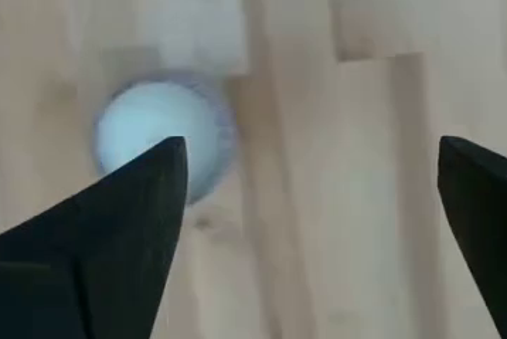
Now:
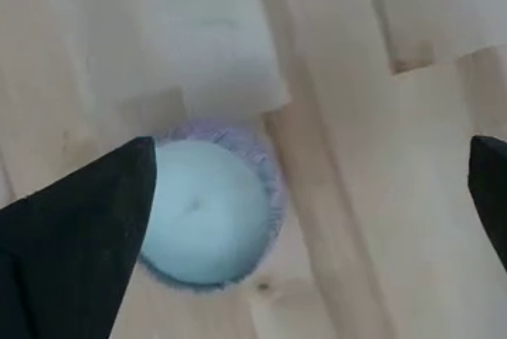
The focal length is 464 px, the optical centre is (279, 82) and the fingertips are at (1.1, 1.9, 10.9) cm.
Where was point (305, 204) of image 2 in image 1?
[247, 156]
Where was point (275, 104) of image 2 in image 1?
[238, 71]
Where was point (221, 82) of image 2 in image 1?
[196, 46]
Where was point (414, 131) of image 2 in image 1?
[347, 110]
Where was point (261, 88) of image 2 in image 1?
[229, 56]
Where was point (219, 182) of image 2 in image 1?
[183, 121]
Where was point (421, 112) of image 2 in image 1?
[355, 96]
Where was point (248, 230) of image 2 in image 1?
[199, 167]
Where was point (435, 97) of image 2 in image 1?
[366, 86]
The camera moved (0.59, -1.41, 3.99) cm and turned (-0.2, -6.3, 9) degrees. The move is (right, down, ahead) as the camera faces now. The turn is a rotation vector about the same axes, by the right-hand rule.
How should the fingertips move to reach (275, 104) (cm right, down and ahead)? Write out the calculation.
Same point in image 1: (238, 71)
Lens distortion: small
With the camera's turn undone = (238, 71) rotated by (0.2, 6.3, -9) degrees = (288, 72)
Shift in y = 72 − 104 = -32 px
Pixels from centre = 72 − 82 = -10 px
Depth = (focal length × move down − pixels from centre × move ahead) ÷ shift = (464 × (-1.41) − (-10) × 3.99) ÷ (-32) = (-654.24 − (-39.9)) ÷ (-32) = -614.34 ÷ (-32) = 19.2 cm
Right of the camera = (x − centre x) × depth ÷ focal length = (275 − 279) × 19.2 ÷ 464 = -0.2 cm
Down from the camera = (y − centre y) × depth ÷ focal length = (104 − 82) × 19.2 ÷ 464 = 0.9 cm
Offset = (right, down, depth) − fingertips = (-0.2, 0.9, 19.2) − (1.1, 1.9, 10.9) = (-1.3, -1.0, 8.3) cm
Would the fingertips close on that exact spot? no
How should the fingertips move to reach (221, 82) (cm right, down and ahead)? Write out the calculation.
Same point in image 1: (196, 46)
Lens distortion: small
With the camera's turn undone = (196, 46) rotated by (0.2, 6.3, -9) degrees = (243, 54)
Shift in y = 54 − 82 = -28 px
Pixels from centre = 54 − 82 = -28 px
Depth = (focal length × move down − pixels from centre × move ahead) ÷ shift = (464 × (-1.41) − (-28) × 3.99) ÷ (-28) = (-654.24 − (-111.72)) ÷ (-28) = -542.52 ÷ (-28) = 19.4 cm
Right of the camera = (x − centre x) × depth ÷ focal length = (221 − 279) × 19.4 ÷ 464 = -2.4 cm
Down from the camera = (y − centre y) × depth ÷ focal length = (82 − 82) × 19.4 ÷ 464 = 0.0 cm
Offset = (right, down, depth) − fingertips = (-2.4, 0.0, 19.4) − (1.1, 1.9, 10.9) = (-3.5, -1.9, 8.5) cm
Would the fingertips close on that exact spot? no
